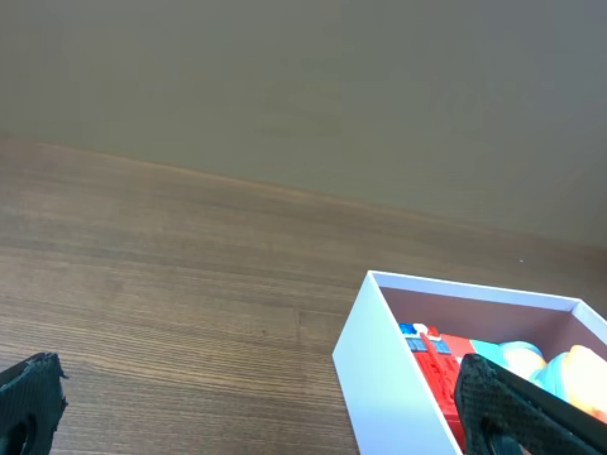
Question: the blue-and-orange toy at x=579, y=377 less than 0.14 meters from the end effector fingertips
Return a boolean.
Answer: False

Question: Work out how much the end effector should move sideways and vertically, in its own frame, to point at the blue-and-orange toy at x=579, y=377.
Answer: 0.214 meters right; 0.137 meters down

